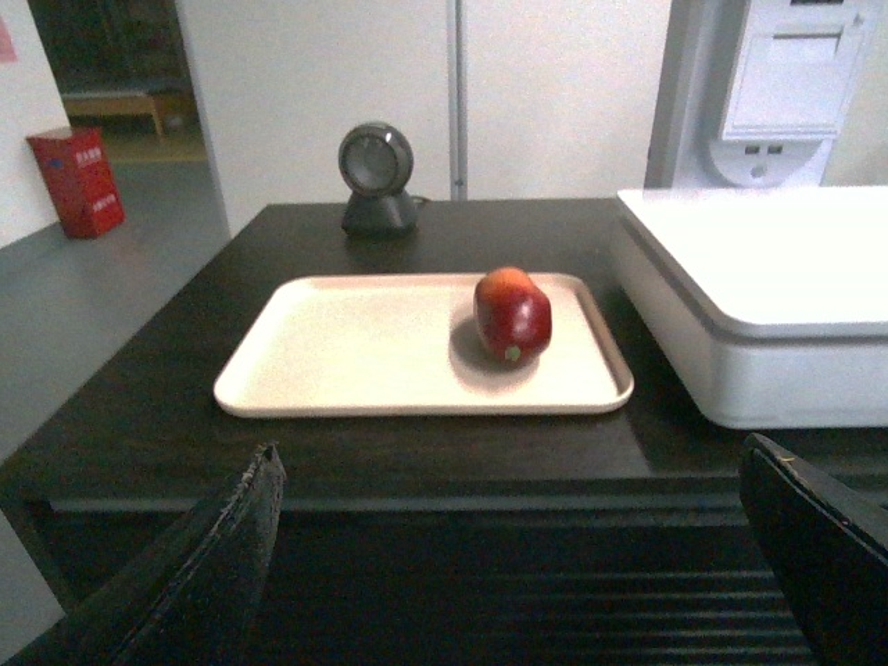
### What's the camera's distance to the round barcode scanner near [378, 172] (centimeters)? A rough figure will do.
About 69 cm

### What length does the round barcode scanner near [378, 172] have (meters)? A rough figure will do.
About 0.14 m

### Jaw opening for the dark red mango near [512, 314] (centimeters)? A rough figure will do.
About 6 cm

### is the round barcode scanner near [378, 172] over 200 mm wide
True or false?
False

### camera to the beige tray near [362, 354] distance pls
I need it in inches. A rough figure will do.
About 18 in

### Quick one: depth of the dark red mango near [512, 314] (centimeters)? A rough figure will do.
About 41 cm

